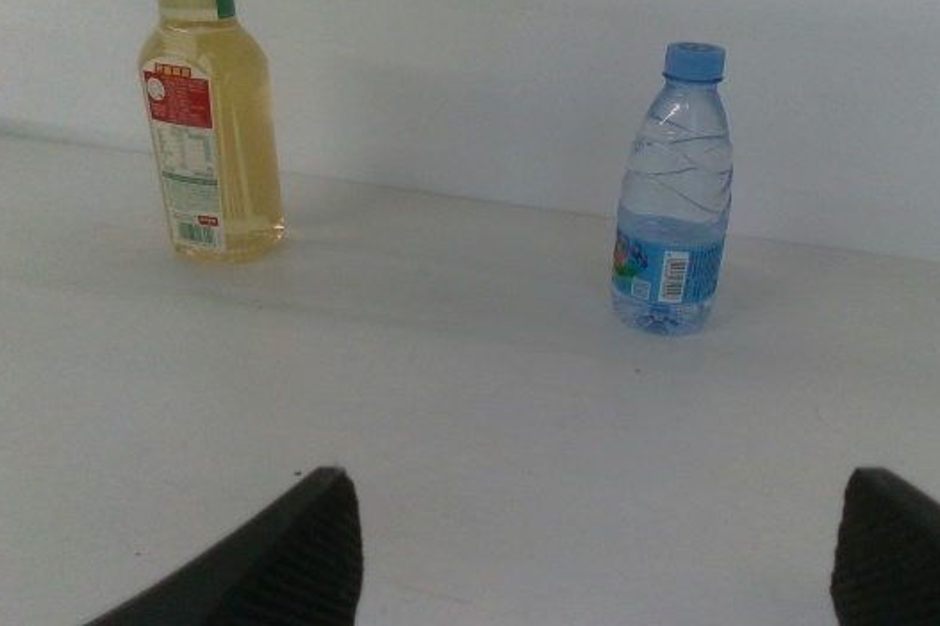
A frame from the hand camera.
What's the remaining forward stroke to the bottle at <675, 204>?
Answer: 346 mm
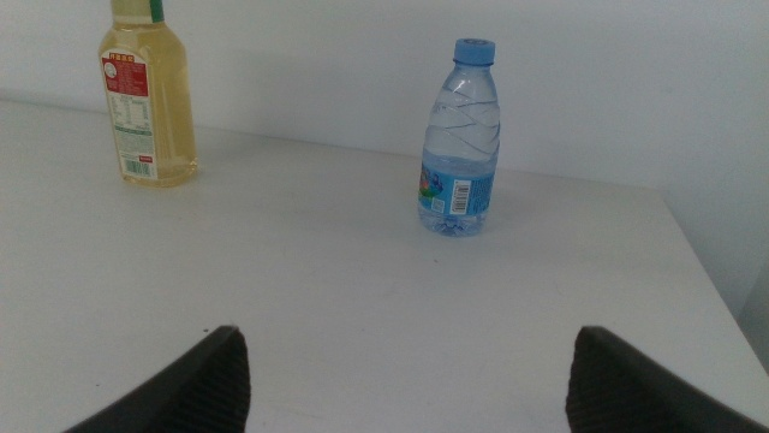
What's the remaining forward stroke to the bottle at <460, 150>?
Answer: 345 mm
